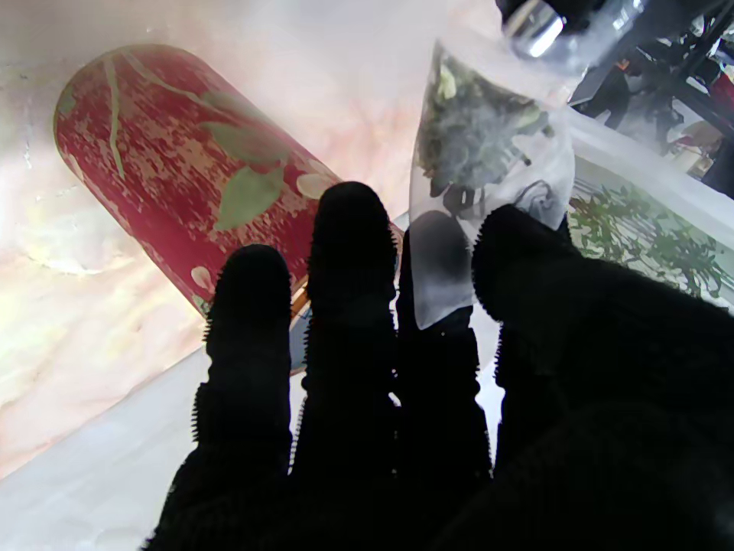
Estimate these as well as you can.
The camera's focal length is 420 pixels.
how about the spot at pixel 76,26, is it farther than 32 centimetres from the camera
(1) No
(2) Yes
Answer: (1) No
How far into the scene is the spot at pixel 247,174, counting from the camera?
(1) 19.5 centimetres
(2) 10.4 centimetres
Answer: (1) 19.5 centimetres
Which is farther out, the spot at pixel 397,92 or the spot at pixel 148,125?
(1) the spot at pixel 397,92
(2) the spot at pixel 148,125
Answer: (1) the spot at pixel 397,92
Could you estimate how far the spot at pixel 158,186 is from the camera?
(1) 43.5 centimetres
(2) 94.6 centimetres
(3) 205.5 centimetres
(4) 20.0 centimetres
Answer: (4) 20.0 centimetres
Looking at this photo, what's the depth of the spot at pixel 24,85?
(1) 2.3 centimetres
(2) 21.1 centimetres
(3) 10.1 centimetres
(4) 4.8 centimetres
Answer: (2) 21.1 centimetres
How far is the spot at pixel 14,138 from where the picture was taken?
(1) 22.4 centimetres
(2) 43.9 centimetres
(3) 86.2 centimetres
(4) 169.1 centimetres
Answer: (1) 22.4 centimetres
how far is the spot at pixel 247,174 from the spot at pixel 397,92 in real life
(1) 29.8 centimetres
(2) 16.4 centimetres
Answer: (1) 29.8 centimetres
What is the Euclidean distance between the spot at pixel 24,85 and the spot at pixel 158,186?
(1) 14.2 centimetres
(2) 8.5 centimetres
(3) 23.7 centimetres
(4) 39.7 centimetres
Answer: (2) 8.5 centimetres
